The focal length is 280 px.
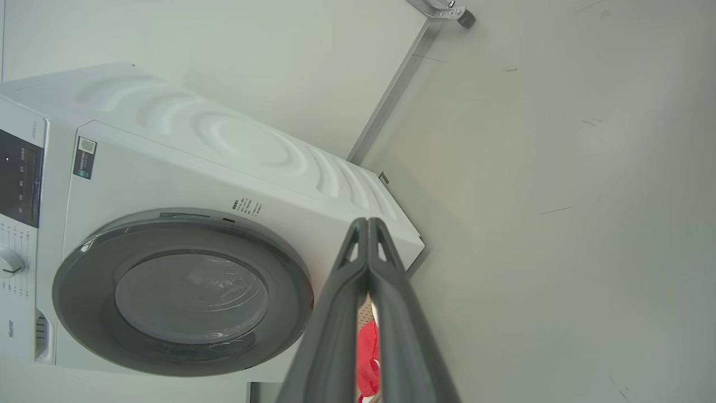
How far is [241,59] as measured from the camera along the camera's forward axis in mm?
895

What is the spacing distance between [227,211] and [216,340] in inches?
14.93

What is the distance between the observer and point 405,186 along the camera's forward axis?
34.75 inches

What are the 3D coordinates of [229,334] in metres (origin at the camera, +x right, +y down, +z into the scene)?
(-0.318, 0.281, 0.679)

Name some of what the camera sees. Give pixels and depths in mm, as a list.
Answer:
- door [181, 290]: 610 mm

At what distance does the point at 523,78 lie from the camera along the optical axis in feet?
1.995

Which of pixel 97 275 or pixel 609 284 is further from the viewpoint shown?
pixel 97 275

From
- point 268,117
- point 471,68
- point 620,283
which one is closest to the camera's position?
point 620,283

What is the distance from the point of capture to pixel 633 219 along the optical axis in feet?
1.174

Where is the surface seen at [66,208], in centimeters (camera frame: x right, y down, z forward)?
(-45.1, -2.1, 41.0)

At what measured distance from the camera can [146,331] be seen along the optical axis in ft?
2.011

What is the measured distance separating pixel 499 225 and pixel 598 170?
0.583 feet

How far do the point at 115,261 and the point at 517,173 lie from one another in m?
0.764

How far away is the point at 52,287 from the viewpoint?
1.410 feet

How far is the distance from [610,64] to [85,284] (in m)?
0.982

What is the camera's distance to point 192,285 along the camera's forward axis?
610 millimetres

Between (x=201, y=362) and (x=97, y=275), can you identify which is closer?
(x=97, y=275)

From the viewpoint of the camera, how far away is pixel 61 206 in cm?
40.5
